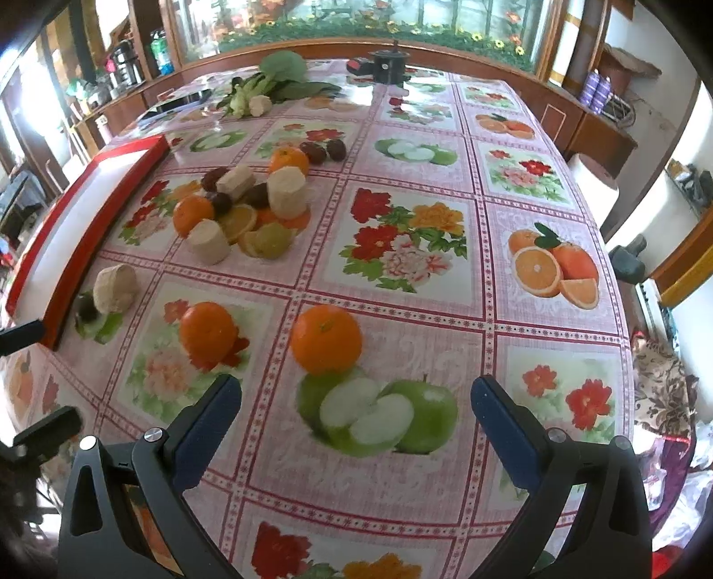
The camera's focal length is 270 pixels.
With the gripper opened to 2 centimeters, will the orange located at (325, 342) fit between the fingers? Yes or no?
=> no
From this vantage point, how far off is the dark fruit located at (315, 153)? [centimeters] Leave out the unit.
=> 22
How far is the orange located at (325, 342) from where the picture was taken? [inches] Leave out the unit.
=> 5
